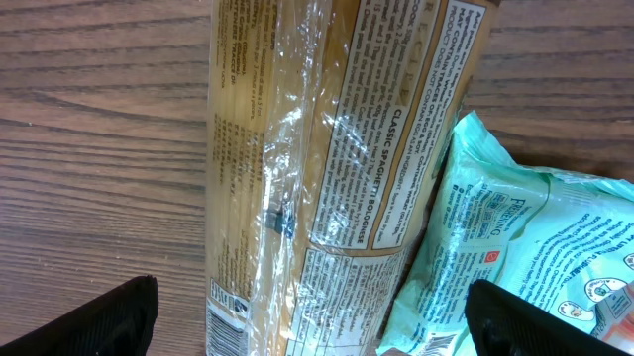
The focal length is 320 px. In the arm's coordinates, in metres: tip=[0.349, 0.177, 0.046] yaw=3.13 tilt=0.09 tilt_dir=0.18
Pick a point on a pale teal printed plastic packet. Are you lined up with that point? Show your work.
Pale teal printed plastic packet: at (531, 227)
Going straight down, the gripper lands at: (317, 262)
Offset right in the image ≈ 0.071 m
Offset up in the image ≈ 0.011 m
Image right, in the arm's axes = (cos(yaw), sin(yaw)) = (cos(3.13), sin(3.13)) = (-1.000, 0.012)
Image up, in the arm's axes = (-sin(yaw), cos(yaw)) = (-0.012, -1.000)
Move = offset right × image right + offset up × image up = 0.071 × (-1.000, 0.012) + 0.011 × (-0.012, -1.000) = (-0.071, -0.010) m
Target = tip + move = (0.349, 0.177) + (-0.071, -0.010) = (0.278, 0.167) m
Length of the move = √((-0.071)² + (-0.010)²) = 0.072 m
Lined up (within 0.02 m)? 0.072 ≥ 0.02, so no
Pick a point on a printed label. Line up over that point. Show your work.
Printed label: at (349, 283)
Going straight down, the gripper lands at: (317, 262)
Offset right in the image ≈ 0.010 m
Offset up in the image ≈ -0.009 m
Image right, in the arm's axes = (cos(yaw), sin(yaw)) = (cos(3.13), sin(3.13)) = (-1.000, 0.012)
Image up, in the arm's axes = (-sin(yaw), cos(yaw)) = (-0.012, -1.000)
Move = offset right × image right + offset up × image up = 0.010 × (-1.000, 0.012) + (-0.009) × (-0.012, -1.000) = (-0.010, 0.009) m
Target = tip + move = (0.349, 0.177) + (-0.010, 0.009) = (0.339, 0.186) m
Length of the move = √((-0.010)² + 0.009²) = 0.013 m
Lined up to begin with (within 0.02 m)? 0.013 < 0.02, so yes
